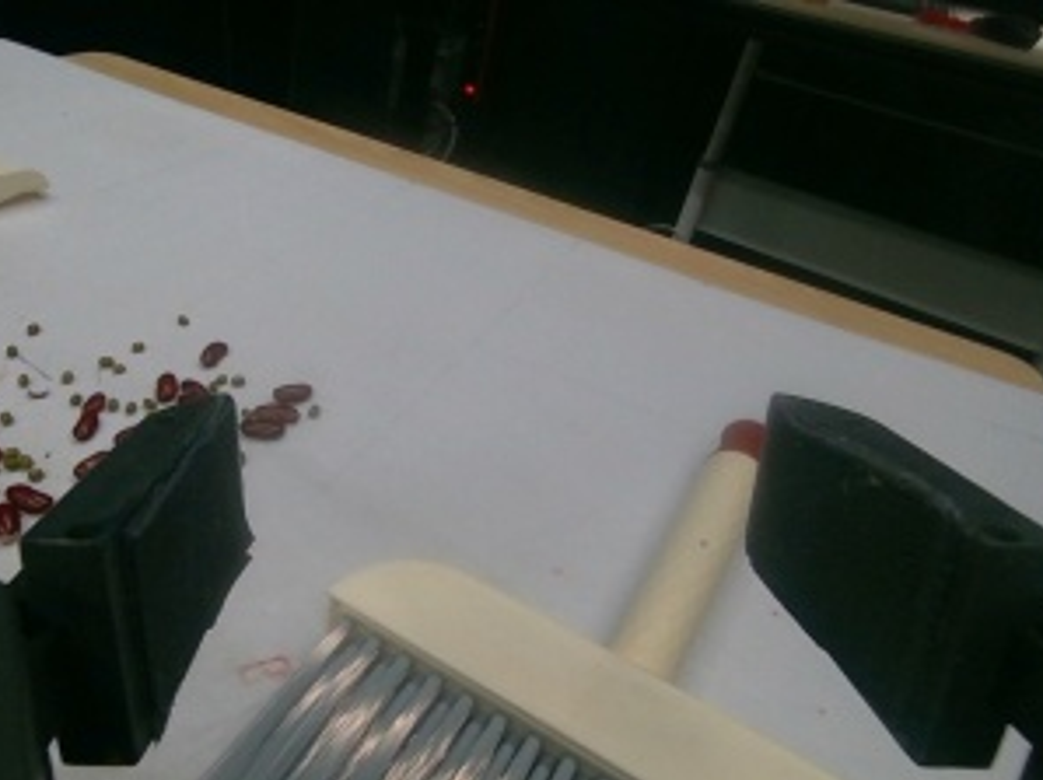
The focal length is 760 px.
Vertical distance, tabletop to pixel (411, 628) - 2.0 cm
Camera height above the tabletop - 19.1 cm
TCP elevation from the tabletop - 11.8 cm
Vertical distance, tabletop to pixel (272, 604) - 0.0 cm
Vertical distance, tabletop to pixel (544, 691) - 2.2 cm
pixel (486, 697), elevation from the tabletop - 1.8 cm
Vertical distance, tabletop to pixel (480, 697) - 1.7 cm
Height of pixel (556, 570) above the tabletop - 0.0 cm
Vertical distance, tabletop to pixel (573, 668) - 2.2 cm
